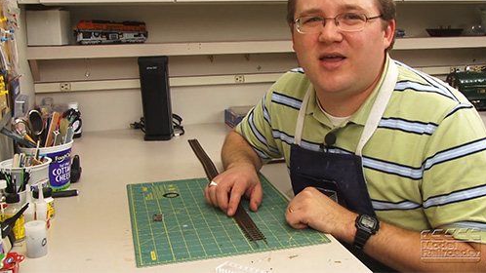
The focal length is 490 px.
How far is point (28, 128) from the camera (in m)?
1.559
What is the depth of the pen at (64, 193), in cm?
140.4
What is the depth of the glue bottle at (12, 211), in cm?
113.0
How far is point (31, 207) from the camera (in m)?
1.171
